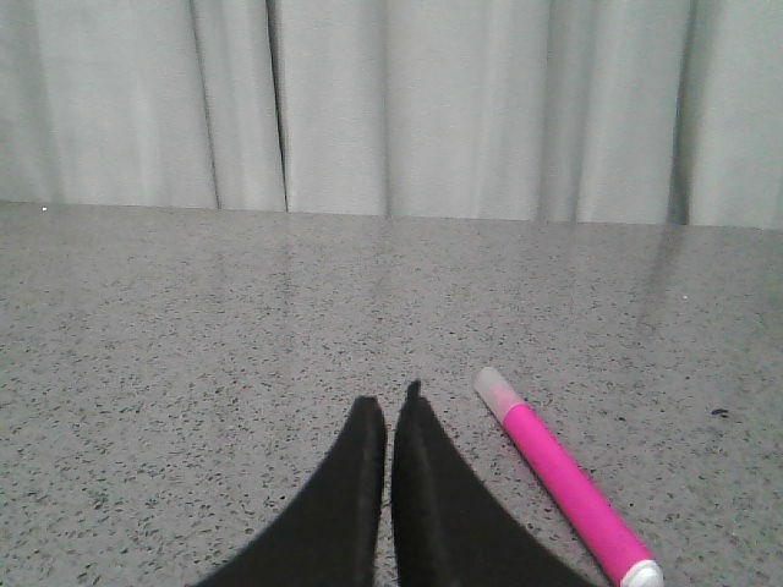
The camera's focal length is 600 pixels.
<question>In the wrist camera image, what side-to-side and up-down translation aligns the tool tip with the pink pen near (620, 553)? In cm, please. Digits only. Count right and down as positive.</question>
<answer>+7.8, +9.0</answer>
<question>How far past the fingertips, in the pointing direction, is the pink pen near (620, 553)? In cm, please. Digits only.</question>
<answer>6.0</answer>
